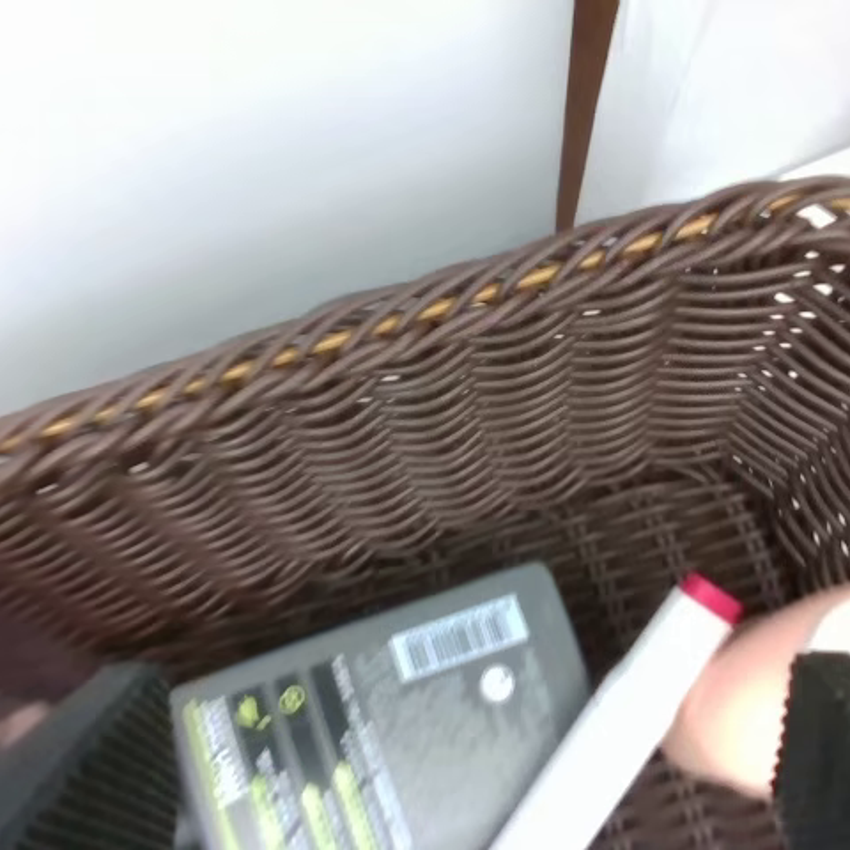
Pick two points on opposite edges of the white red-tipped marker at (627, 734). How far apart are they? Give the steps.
Physical size ≈ 1.7 cm
Edge pixels: (586, 706), (652, 751)
Size in the image = √((652 − 586)² + (751 − 706)²) = 80 px
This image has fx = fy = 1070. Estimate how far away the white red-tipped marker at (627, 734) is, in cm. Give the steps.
Distance = focal length × physical size ÷ size in the image = 1070 × 1.7 ÷ 80 = 22.7 cm
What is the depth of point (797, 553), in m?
0.30
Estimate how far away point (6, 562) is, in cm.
25.8
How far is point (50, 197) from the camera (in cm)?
25.4
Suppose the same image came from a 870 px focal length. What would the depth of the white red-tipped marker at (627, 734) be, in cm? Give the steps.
Distance = focal length × physical size ÷ size in the image = 870 × 1.7 ÷ 80 = 18.5 cm
